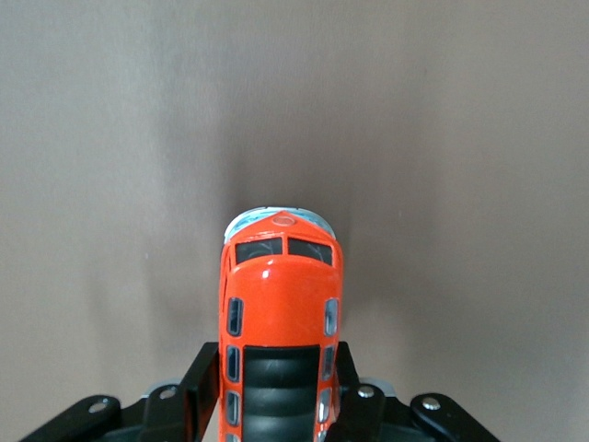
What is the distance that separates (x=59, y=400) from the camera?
172 mm

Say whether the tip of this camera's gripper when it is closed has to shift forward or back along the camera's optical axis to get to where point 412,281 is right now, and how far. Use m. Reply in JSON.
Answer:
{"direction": "forward", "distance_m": 0.020}

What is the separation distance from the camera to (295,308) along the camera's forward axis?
124mm

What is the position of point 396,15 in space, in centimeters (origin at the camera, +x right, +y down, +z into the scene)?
(4.4, -9.3, 15.7)

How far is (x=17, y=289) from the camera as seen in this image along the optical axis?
0.16 m

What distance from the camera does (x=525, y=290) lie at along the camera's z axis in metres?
0.20

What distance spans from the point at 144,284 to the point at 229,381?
67mm

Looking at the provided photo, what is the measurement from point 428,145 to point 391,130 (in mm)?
20

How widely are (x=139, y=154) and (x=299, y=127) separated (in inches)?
2.81

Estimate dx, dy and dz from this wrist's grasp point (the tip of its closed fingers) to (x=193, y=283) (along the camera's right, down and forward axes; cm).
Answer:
(-3.9, -3.5, 0.5)

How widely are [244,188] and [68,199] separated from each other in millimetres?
76

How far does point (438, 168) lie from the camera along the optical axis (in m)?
0.17

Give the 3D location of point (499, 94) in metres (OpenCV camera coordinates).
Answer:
(0.098, -0.063, 0.171)

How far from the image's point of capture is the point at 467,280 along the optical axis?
0.19 meters

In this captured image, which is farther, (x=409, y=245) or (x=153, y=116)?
(x=409, y=245)

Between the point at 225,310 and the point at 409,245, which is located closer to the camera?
the point at 225,310

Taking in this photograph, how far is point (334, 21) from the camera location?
15.4cm

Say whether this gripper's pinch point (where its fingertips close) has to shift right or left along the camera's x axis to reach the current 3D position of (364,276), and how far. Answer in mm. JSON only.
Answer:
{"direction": "right", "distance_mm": 45}

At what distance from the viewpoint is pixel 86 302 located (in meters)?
0.16

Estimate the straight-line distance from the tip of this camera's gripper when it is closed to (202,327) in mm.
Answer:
39

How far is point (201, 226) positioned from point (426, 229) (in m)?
0.11

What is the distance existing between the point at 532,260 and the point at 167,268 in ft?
0.62

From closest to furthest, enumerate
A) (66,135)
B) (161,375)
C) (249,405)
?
1. (249,405)
2. (66,135)
3. (161,375)

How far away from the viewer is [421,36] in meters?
0.16

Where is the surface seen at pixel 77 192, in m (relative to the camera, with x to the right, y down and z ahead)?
(-0.096, -0.014, 0.154)

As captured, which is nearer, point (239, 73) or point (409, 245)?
point (239, 73)

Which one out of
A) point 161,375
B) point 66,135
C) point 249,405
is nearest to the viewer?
point 249,405
